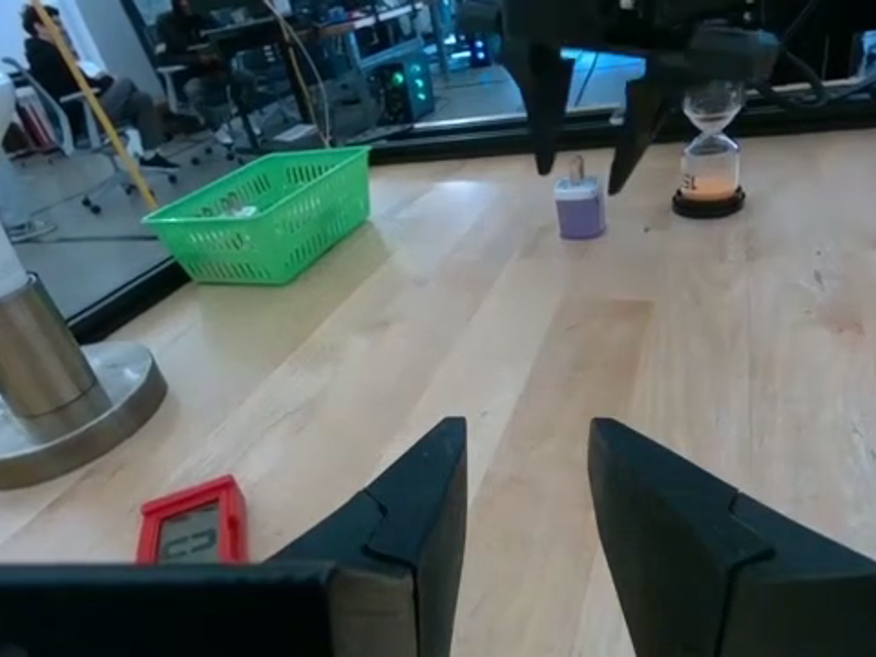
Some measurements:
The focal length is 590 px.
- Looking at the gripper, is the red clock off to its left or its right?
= left
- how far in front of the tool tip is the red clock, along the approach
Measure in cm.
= 8.2
